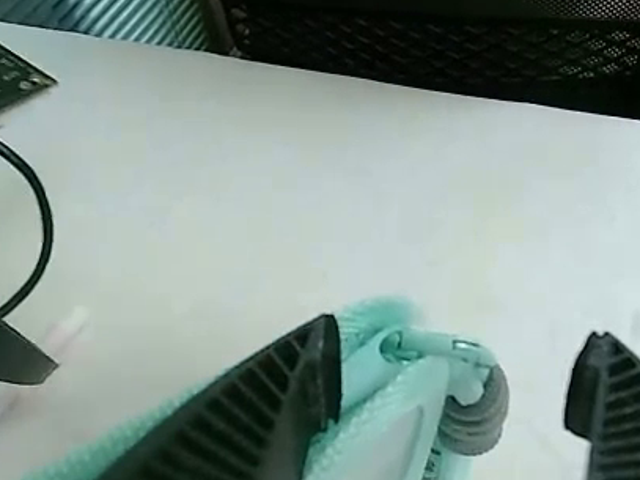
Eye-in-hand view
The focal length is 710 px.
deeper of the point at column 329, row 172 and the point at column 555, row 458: the point at column 329, row 172
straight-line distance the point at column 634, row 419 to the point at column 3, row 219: 34 centimeters
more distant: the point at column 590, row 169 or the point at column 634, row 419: the point at column 590, row 169
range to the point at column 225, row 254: 34 centimeters
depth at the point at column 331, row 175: 36 centimeters
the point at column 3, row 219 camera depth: 37 centimeters
